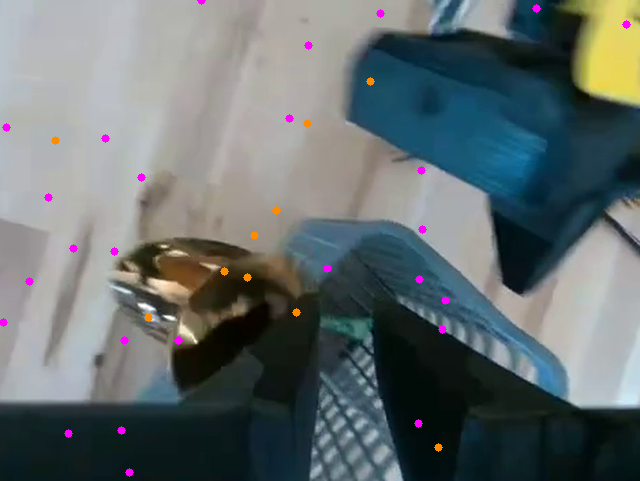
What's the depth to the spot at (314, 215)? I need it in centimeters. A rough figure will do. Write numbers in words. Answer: thirty centimetres
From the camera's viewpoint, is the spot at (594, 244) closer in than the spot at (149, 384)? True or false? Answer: false
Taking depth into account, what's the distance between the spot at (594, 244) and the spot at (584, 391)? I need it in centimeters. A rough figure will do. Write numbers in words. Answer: eleven centimetres
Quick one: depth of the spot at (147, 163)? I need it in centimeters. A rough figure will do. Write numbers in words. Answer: twenty-seven centimetres
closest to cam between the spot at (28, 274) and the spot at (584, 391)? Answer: the spot at (28, 274)
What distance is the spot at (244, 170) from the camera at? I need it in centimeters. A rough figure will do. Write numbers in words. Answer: twenty-eight centimetres
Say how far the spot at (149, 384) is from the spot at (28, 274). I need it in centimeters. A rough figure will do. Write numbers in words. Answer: ten centimetres
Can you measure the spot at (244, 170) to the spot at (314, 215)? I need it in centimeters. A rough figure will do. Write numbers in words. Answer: five centimetres
